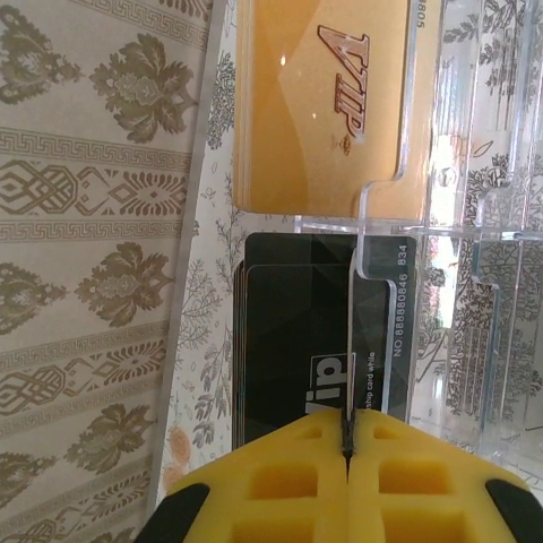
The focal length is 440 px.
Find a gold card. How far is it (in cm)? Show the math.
Pixel: (320, 62)
Edge pixels: (235, 104), (431, 109)
Size in the image = √((431 − 235)² + (109 − 104)²) = 196 px
Real size ≈ 5.7 cm
Depth = focal length × real size / size in the image = 440 × 5.7 / 196 = 12.8 cm
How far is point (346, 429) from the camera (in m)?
0.080
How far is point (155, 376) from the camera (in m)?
0.389
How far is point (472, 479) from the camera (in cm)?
6.3
